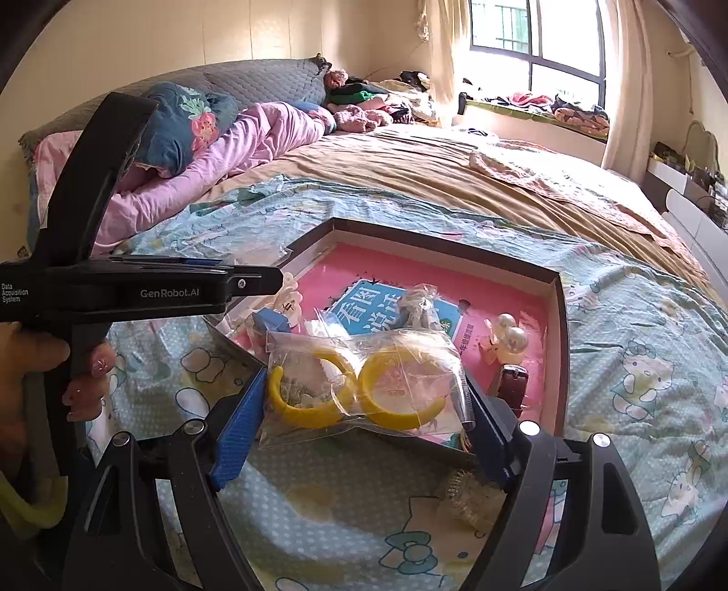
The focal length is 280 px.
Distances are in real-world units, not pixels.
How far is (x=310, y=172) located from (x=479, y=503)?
79.1 centimetres

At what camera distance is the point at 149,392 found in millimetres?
192

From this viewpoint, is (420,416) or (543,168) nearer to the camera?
(420,416)

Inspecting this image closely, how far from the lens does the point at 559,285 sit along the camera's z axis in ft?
0.792

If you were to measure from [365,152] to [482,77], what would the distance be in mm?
2585

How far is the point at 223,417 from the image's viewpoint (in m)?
0.076

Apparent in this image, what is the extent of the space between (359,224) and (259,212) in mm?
261

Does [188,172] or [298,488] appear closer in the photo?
[298,488]

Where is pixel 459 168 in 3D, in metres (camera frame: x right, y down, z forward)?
(0.278, -0.368, 0.696)

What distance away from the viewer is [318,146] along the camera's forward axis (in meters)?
1.047

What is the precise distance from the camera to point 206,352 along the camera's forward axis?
24.0cm

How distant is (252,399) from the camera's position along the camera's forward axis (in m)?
0.091

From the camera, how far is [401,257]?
0.350 metres

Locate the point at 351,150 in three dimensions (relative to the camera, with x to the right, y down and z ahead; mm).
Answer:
(-38, -540, 916)

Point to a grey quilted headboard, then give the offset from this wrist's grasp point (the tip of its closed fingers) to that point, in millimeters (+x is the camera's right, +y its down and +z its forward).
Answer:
[255,82], offset (-666, -1398, 1135)

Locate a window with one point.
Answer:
(537, 41)

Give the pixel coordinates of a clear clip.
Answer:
[473, 500]

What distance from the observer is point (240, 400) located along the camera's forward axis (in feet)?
0.282

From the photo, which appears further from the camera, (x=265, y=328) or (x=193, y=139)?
(x=193, y=139)

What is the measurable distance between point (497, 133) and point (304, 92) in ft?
5.865
